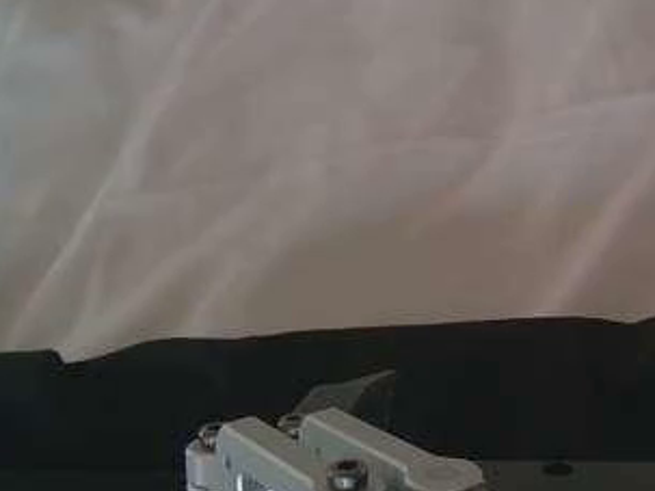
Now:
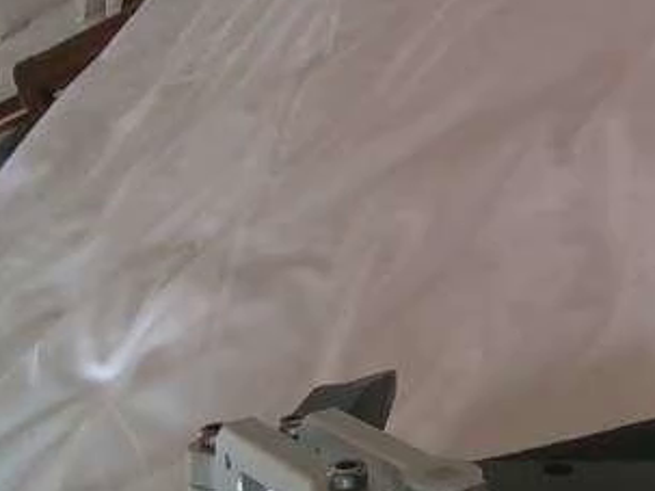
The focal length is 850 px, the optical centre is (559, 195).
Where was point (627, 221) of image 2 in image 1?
[536, 29]
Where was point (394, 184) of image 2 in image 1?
out of view
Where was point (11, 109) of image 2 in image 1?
out of view
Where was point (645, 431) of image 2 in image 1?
[500, 336]
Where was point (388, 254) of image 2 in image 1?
[232, 8]
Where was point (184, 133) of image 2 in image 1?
out of view
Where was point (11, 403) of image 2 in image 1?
out of view
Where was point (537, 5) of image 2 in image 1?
out of view
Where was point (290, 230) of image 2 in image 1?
out of view
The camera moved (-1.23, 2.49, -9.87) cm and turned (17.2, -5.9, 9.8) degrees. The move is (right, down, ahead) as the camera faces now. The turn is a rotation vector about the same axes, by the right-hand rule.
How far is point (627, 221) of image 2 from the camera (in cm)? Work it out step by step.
Same point in image 1: (536, 29)
Lens distortion: small
With the camera's turn undone = (536, 29) rotated by (-17.2, 5.9, -9.8) degrees = (618, 284)
Disparity in y = 284 - 221 = 63 px
Pixels from centre = 284 - 195 = 89 px
Depth = (focal length × move down - pixels from centre × move ahead) / disparity = (850 × 2.49 - 89 × (-9.87)) / 63 = (2116.5 - (-878.43)) / 63 = 2994.93 / 63 = 47.5 cm
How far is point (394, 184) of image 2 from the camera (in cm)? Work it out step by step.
Same point in image 1: out of view, so can't triangulate
Depth ≈ 60.1 cm
